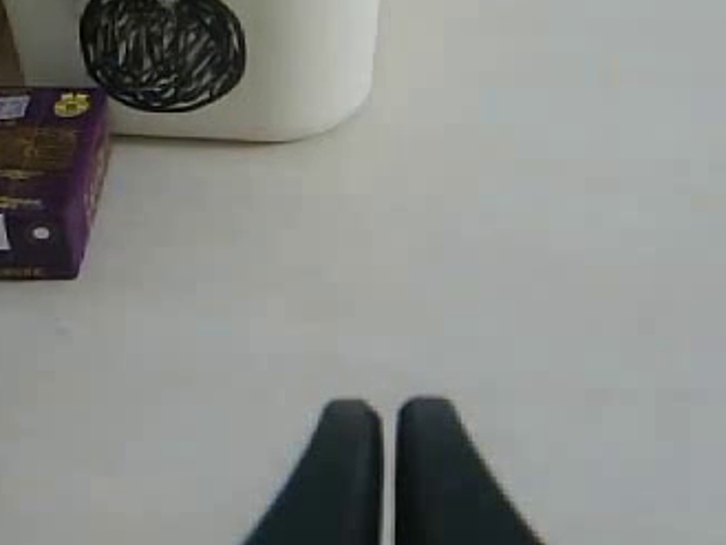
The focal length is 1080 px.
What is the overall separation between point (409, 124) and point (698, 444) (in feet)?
0.673

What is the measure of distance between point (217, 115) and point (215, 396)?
147mm

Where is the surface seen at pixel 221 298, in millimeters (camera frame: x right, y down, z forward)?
(-51, 9, 397)

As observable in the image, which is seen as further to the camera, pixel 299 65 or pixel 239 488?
pixel 299 65

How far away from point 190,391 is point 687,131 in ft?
0.853

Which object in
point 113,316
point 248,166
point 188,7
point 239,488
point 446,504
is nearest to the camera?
point 446,504

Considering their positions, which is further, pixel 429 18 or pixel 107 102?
pixel 429 18

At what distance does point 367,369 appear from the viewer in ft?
1.216

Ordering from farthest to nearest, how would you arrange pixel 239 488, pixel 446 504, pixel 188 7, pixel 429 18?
pixel 429 18 > pixel 188 7 > pixel 239 488 > pixel 446 504

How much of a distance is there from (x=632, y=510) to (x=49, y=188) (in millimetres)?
229

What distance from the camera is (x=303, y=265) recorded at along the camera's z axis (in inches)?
16.20

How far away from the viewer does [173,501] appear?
33.0 centimetres

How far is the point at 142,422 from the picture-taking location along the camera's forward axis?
35.2cm

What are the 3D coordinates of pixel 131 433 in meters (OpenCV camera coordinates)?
(-0.072, 0.050, 0.349)

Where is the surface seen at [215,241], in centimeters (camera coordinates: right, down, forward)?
(-5.7, -1.2, 42.3)

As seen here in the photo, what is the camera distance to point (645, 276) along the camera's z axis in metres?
0.409

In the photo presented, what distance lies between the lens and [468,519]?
0.091m

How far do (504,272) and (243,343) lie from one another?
0.102 metres

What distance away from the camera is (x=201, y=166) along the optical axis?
46.1 centimetres

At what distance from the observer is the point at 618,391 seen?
0.364 m

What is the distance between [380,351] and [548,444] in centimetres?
6.6

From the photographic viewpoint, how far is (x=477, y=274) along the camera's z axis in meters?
0.409

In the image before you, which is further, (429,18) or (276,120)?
(429,18)
